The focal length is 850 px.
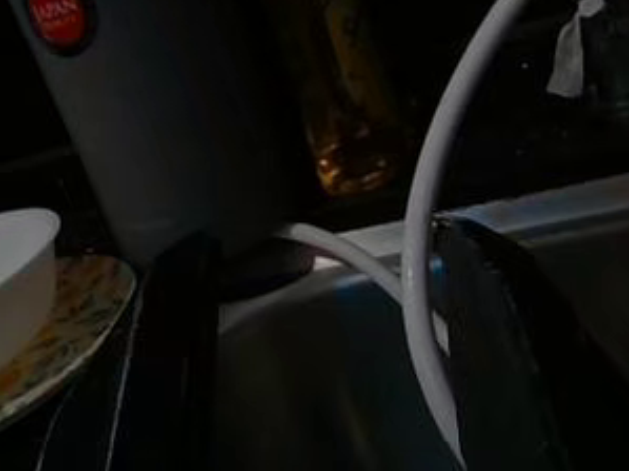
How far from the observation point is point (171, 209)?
0.47 m

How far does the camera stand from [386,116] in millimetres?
502

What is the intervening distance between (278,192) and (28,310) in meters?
0.16

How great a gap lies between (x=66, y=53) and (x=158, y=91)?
5.3 cm

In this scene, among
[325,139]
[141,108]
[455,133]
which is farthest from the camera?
[325,139]

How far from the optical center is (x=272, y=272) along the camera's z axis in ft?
1.65

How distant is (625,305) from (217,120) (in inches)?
9.41

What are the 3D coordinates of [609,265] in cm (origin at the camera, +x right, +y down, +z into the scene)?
(15.4, 1.4, 45.3)

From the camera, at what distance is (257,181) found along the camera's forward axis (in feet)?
1.58

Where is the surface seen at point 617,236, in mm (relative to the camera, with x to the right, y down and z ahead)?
(157, -1, 447)

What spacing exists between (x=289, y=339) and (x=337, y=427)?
59 mm

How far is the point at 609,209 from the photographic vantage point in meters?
0.45

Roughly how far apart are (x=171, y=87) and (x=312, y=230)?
0.12 m

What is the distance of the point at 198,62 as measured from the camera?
44.2 cm

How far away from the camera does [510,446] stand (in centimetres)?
8.2

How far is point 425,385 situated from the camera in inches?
13.28

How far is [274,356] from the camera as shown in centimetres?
47.6

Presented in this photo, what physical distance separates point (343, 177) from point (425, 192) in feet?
0.55

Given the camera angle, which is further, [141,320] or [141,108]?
[141,108]

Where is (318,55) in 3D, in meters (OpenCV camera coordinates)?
(0.002, -0.105, 0.477)

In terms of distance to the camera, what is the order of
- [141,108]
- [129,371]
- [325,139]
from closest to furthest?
[129,371]
[141,108]
[325,139]

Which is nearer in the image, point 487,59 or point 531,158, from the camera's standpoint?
point 487,59

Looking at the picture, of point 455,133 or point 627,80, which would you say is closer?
point 455,133
